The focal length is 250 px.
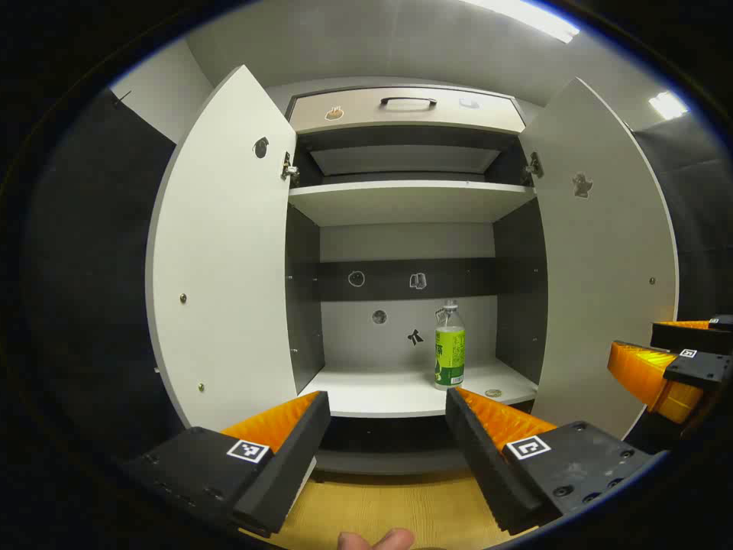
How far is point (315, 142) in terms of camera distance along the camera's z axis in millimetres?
459

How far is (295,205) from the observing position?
1.553ft

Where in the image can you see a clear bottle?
(449, 348)

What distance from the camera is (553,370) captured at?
0.990 feet

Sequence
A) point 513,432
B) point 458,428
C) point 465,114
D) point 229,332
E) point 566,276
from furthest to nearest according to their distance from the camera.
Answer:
point 465,114, point 566,276, point 229,332, point 458,428, point 513,432

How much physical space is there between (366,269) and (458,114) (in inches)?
19.41

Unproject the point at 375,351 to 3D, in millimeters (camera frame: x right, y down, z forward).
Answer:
(22, 239, 647)

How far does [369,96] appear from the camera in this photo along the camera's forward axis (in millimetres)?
398

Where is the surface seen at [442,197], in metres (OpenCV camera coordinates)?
(0.150, -0.178, 0.452)

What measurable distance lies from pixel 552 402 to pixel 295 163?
71.2 centimetres

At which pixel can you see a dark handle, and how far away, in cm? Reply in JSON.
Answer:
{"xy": [407, 99], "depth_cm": 38.9}

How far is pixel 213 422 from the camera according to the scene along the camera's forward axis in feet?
0.559

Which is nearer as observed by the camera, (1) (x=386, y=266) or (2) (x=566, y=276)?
(2) (x=566, y=276)

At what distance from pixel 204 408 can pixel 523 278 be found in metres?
0.616

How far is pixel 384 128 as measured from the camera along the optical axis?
1.348 ft

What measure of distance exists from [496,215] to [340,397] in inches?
24.18

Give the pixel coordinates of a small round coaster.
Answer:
(493, 393)

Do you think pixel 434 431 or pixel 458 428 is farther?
pixel 434 431

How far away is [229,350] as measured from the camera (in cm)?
23.5

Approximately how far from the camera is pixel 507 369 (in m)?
0.501
